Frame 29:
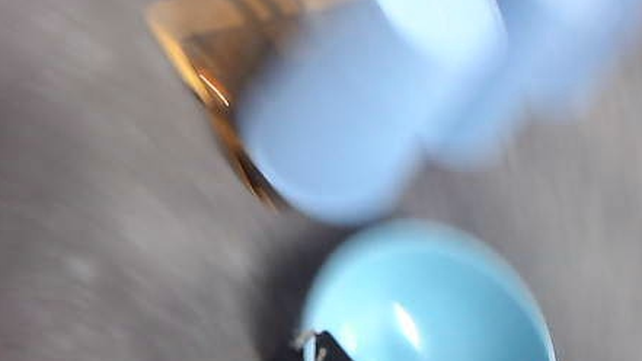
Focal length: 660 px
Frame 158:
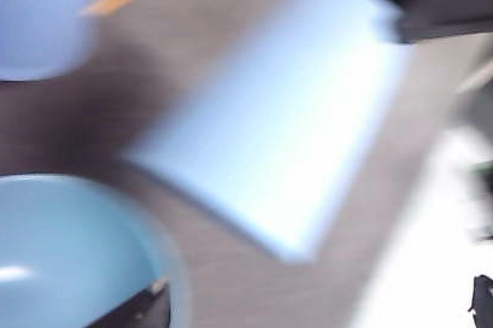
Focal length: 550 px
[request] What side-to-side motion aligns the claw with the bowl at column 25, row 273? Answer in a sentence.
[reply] The TCP must translate sideways to align with the bowl at column 25, row 273, by 5.9 in to the left.
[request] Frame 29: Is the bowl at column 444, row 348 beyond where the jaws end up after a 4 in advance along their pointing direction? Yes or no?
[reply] yes
